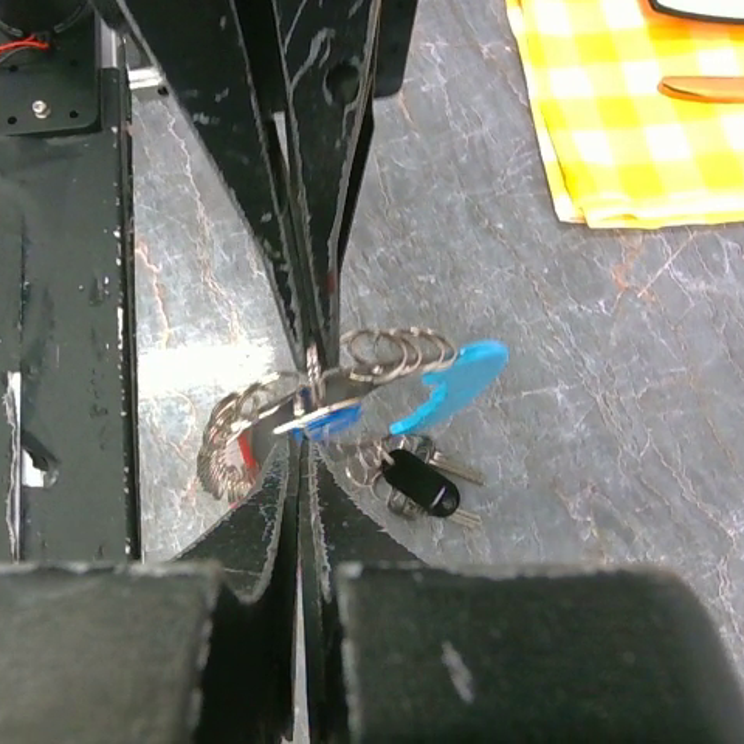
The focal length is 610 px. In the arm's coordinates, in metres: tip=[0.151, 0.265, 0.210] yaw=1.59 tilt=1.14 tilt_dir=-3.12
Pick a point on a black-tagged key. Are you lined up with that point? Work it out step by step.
Black-tagged key: at (406, 471)
Going straight down, the gripper lands at: (303, 506)
Gap right in the picture ~ 0.056 m
Gap up in the picture ~ 0.017 m
Picture right, in the arm's axes = (cos(yaw), sin(yaw)) = (cos(1.59), sin(1.59)) = (-0.019, 1.000)
Picture up, in the arm's axes = (-sin(yaw), cos(yaw)) = (-1.000, -0.019)
Move = gap right * picture right + gap up * picture up = 0.056 * (-0.019, 1.000) + 0.017 * (-1.000, -0.019) = (-0.018, 0.056) m
Goal = tip + move = (0.151, 0.265) + (-0.018, 0.056) = (0.133, 0.321) m
Distance to move = sqrt((-0.018)**2 + 0.056**2) = 0.059 m
Lined up (within 0.02 m)? 0.059 >= 0.02, so no
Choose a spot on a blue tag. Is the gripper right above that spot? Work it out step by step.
Blue tag: at (482, 360)
Going straight down, the gripper lands at: (303, 506)
Gap right in the picture ~ 0.064 m
Gap up in the picture ~ 0.041 m
Picture right, in the arm's axes = (cos(yaw), sin(yaw)) = (cos(1.59), sin(1.59)) = (-0.019, 1.000)
Picture up, in the arm's axes = (-sin(yaw), cos(yaw)) = (-1.000, -0.019)
Move = gap right * picture right + gap up * picture up = 0.064 * (-0.019, 1.000) + 0.041 * (-1.000, -0.019) = (-0.042, 0.063) m
Goal = tip + move = (0.151, 0.265) + (-0.042, 0.063) = (0.109, 0.328) m
Distance to move = sqrt((-0.042)**2 + 0.063**2) = 0.076 m
Lined up (within 0.02 m)? 0.076 >= 0.02, so no
